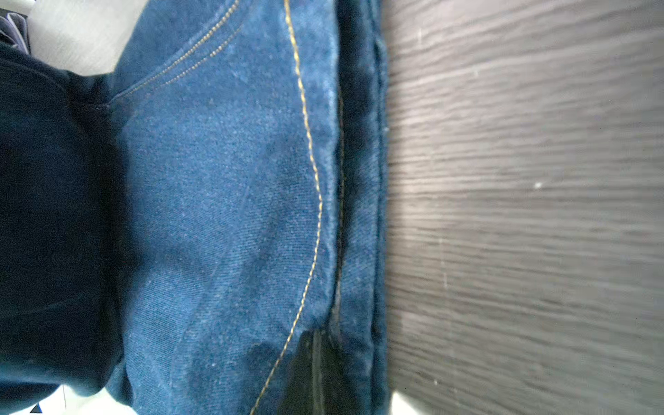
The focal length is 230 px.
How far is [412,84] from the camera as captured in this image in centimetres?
7.5

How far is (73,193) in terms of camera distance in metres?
0.147

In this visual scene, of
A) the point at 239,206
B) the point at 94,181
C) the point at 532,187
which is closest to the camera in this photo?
the point at 532,187

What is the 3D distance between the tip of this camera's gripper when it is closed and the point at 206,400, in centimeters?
6.2

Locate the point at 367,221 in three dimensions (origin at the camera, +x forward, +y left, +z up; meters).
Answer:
(0.080, -0.016, -0.004)

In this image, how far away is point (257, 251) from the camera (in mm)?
94

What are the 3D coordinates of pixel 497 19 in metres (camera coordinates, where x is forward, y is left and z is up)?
(0.064, -0.049, 0.048)

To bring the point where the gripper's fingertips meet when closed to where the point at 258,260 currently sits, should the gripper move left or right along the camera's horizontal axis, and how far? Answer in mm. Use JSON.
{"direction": "left", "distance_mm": 26}

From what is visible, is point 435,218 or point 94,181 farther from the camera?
point 94,181

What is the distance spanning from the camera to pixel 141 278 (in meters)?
0.139

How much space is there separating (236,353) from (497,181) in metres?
0.113

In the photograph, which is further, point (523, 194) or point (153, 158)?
point (153, 158)

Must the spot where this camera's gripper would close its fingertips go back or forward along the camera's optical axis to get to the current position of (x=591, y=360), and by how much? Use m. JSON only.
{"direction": "back", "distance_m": 0.036}

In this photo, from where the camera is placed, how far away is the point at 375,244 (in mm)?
80

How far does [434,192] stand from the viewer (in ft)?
0.248

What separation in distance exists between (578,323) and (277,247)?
0.090 metres

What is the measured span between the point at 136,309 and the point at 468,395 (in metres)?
0.170

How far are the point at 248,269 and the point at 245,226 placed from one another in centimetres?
1.7

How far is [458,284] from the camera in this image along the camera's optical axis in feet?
0.243

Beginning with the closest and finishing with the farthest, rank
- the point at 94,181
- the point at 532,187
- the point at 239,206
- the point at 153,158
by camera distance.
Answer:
the point at 532,187, the point at 239,206, the point at 153,158, the point at 94,181

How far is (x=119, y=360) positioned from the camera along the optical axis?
152mm

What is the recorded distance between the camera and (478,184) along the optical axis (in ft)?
0.227

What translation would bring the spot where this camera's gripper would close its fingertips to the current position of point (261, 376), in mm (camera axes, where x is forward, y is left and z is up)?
(1, 25, -14)

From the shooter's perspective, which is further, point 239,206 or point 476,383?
point 239,206

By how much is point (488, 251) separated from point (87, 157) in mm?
229

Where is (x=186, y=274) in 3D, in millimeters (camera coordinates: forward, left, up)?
(120, 69, -31)

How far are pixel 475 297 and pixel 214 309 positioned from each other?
0.102 m
